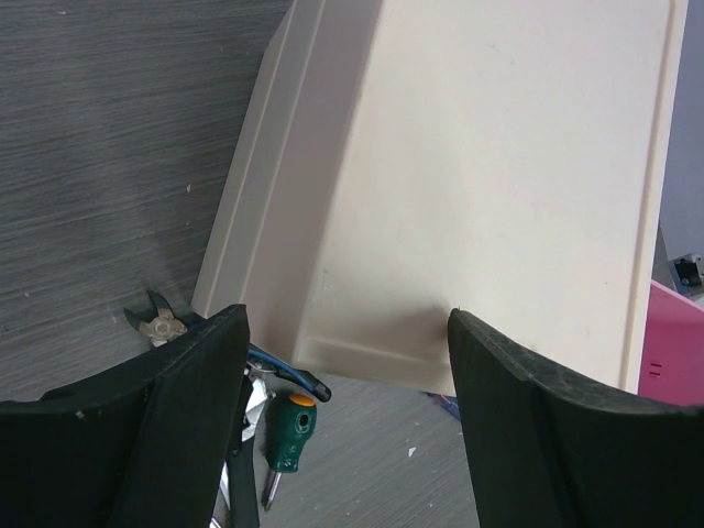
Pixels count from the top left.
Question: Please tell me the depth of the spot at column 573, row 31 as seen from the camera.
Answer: The camera is 19.0 cm from the spot at column 573, row 31.

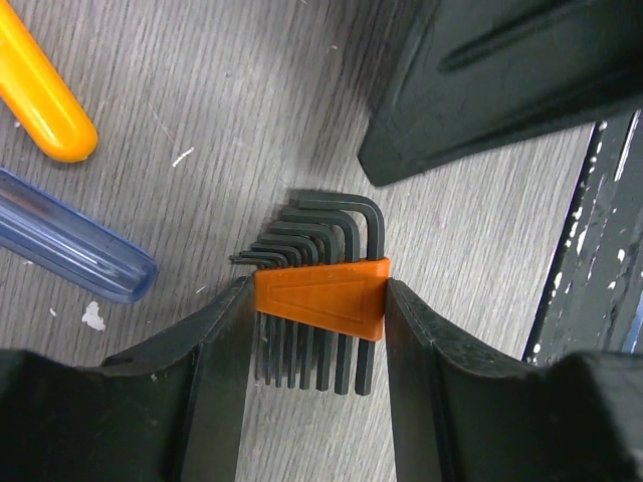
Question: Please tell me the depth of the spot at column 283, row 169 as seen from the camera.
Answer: The camera is 15.0 cm from the spot at column 283, row 169.

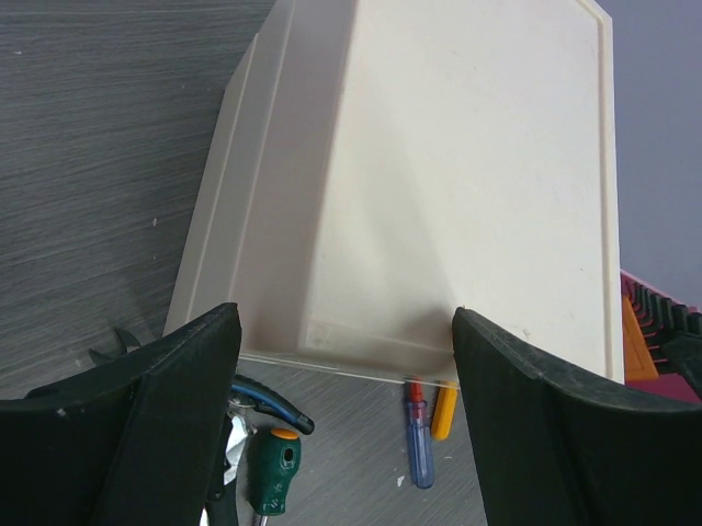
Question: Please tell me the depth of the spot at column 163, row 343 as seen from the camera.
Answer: The camera is 10.4 cm from the spot at column 163, row 343.

